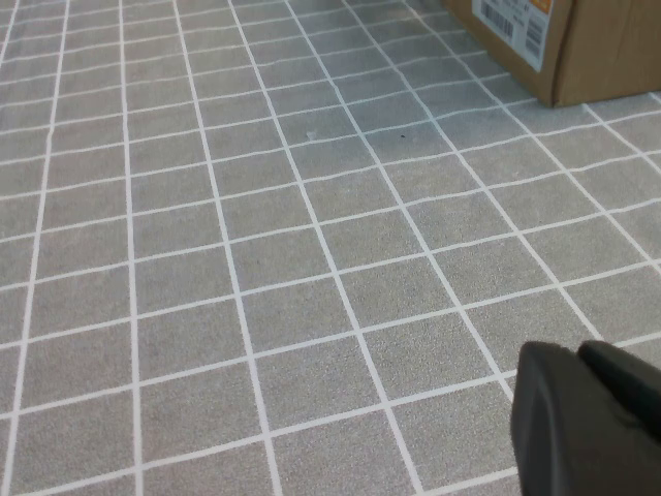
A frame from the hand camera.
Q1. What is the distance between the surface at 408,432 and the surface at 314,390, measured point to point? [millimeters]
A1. Straight line: 42 mm.

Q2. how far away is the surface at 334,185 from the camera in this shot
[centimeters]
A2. Looks like 35.6 cm.

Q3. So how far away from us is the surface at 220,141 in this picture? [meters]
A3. Depth: 0.399 m.

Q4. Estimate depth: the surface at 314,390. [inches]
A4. Maybe 10.1 in.

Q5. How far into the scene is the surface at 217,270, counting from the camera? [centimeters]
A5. It's 31.1 cm away.

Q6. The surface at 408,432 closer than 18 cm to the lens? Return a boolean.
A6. false

